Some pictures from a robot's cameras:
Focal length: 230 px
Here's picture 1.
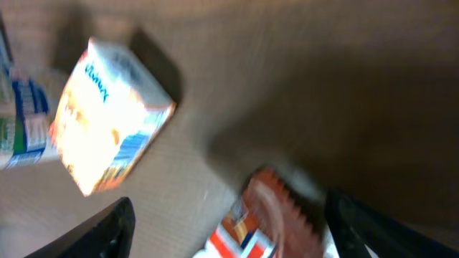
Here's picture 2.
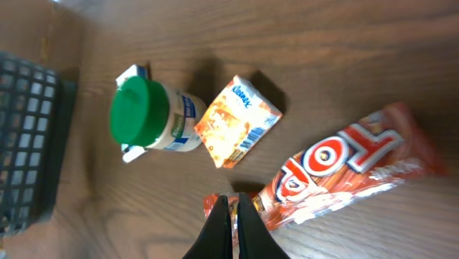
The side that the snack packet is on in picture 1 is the left.
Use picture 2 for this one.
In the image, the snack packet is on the right.
